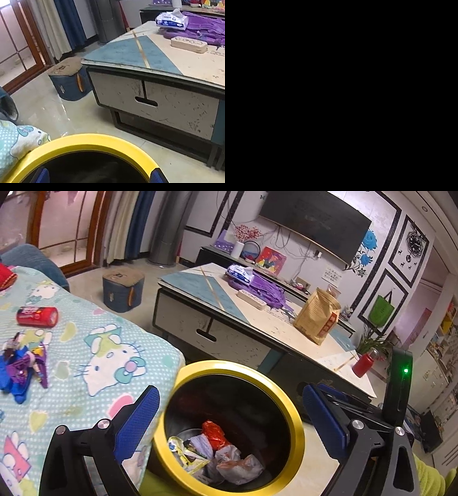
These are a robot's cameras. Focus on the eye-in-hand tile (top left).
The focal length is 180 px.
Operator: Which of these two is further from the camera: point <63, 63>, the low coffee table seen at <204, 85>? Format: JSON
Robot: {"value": "point <63, 63>"}
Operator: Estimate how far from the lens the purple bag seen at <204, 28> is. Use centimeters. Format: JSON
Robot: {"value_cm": 76.3}
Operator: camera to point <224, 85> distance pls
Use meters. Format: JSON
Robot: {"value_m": 0.462}
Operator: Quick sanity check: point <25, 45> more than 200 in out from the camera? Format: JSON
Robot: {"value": false}
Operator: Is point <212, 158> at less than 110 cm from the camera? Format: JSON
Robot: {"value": true}
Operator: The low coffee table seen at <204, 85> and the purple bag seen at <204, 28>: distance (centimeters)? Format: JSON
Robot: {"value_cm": 42.7}
